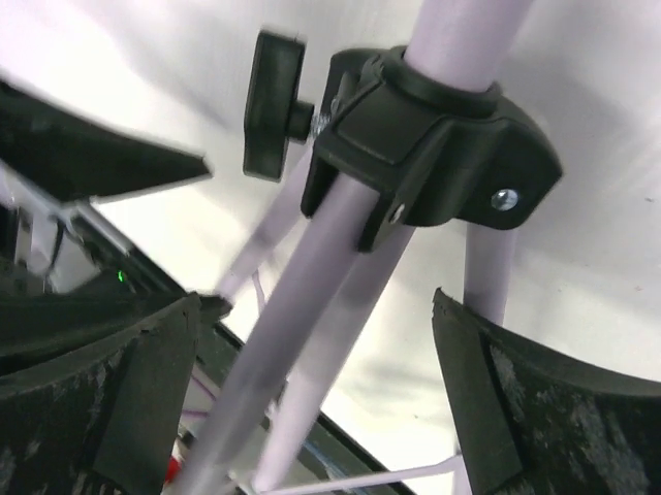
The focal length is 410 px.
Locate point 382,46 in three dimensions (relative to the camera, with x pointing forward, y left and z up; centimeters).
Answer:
(14.4, -1.8, 7.2)

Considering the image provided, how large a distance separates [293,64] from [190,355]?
97 mm

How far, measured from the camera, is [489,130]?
7.9 centimetres

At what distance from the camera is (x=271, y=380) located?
0.10 metres

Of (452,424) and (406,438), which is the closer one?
(452,424)

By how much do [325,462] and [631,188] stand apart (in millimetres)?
417

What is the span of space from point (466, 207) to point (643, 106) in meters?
0.06

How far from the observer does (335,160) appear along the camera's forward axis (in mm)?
73

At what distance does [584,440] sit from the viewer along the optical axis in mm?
59

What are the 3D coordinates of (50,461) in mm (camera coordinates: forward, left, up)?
(69, 48, -36)

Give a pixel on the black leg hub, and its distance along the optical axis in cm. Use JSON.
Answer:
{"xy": [439, 155], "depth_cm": 8.0}

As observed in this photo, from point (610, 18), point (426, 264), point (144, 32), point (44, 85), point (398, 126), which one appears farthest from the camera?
point (44, 85)

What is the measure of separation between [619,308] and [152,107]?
272mm

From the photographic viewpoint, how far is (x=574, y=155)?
0.13 m

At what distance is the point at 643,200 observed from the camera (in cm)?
12.1

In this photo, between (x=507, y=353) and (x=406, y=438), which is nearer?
(x=507, y=353)

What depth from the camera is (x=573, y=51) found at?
111 millimetres

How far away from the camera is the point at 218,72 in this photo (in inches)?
7.99
